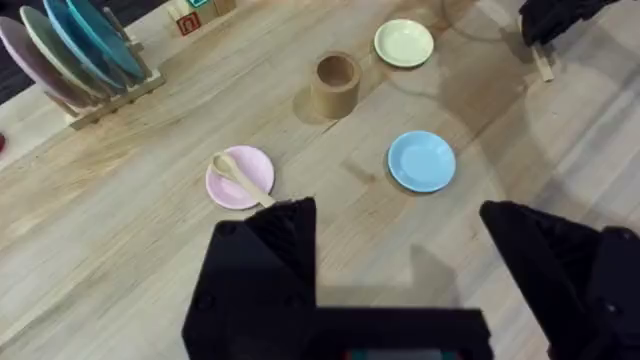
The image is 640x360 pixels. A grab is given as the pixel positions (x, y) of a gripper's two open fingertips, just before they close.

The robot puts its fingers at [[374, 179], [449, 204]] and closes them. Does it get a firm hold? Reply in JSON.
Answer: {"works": false, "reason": "slips"}

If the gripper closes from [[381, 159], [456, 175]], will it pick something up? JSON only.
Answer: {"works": true}

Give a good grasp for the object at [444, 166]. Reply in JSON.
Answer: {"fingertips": [[387, 144], [453, 183]]}

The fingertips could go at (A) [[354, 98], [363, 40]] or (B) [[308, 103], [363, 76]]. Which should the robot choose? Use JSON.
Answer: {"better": "B", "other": "finger_hits_object"}

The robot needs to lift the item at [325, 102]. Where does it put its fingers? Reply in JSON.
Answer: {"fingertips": [[302, 85], [367, 89]]}

